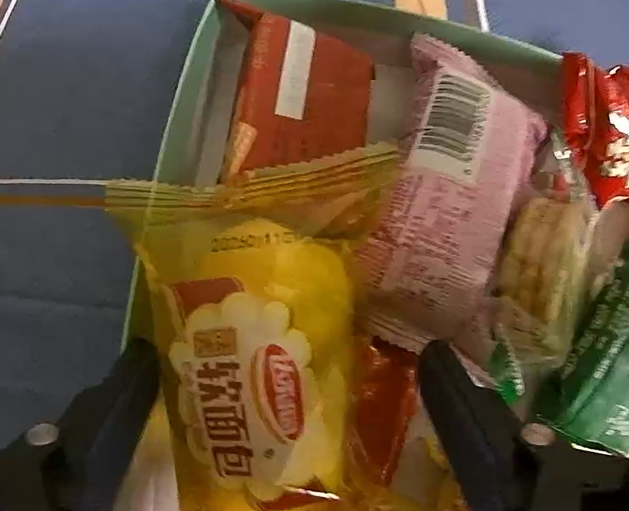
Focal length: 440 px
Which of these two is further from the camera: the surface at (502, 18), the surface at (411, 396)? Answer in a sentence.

Between the surface at (502, 18) and the surface at (411, 396), the object deeper in the scene is the surface at (502, 18).

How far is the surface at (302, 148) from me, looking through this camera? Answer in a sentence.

From where the picture was taken, the surface at (302, 148) is about 12.2 centimetres away.

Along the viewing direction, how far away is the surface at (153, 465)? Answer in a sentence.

From the lens, the surface at (153, 465) is about 12.9 centimetres away.

